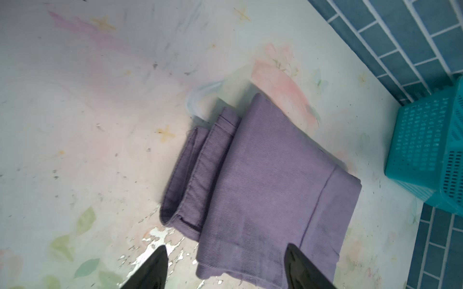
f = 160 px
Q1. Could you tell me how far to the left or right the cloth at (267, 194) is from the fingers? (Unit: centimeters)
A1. right: 6.5 centimeters

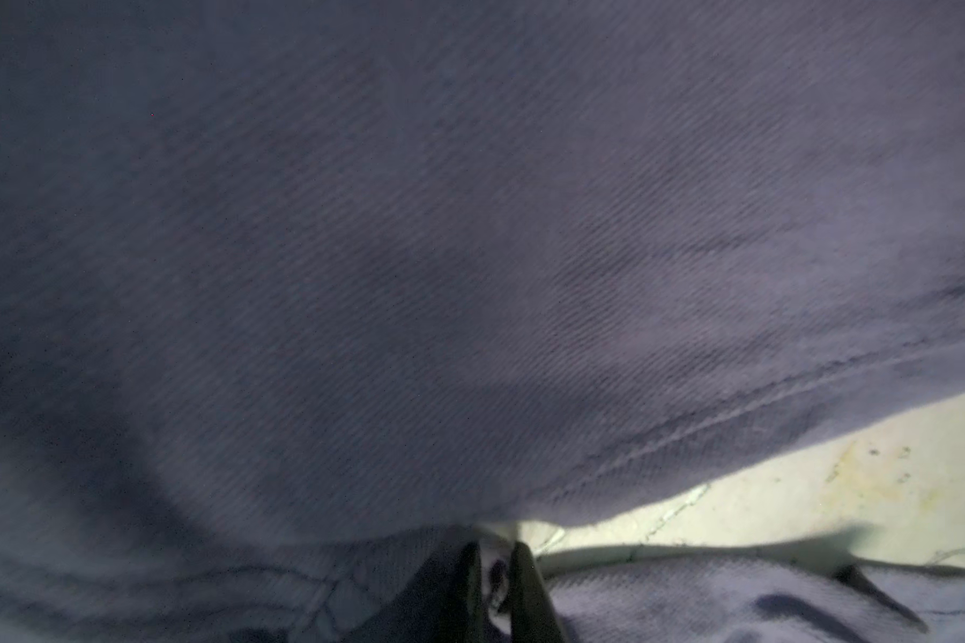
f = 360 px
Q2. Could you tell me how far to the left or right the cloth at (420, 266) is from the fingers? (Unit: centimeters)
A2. left: 1.3 centimeters

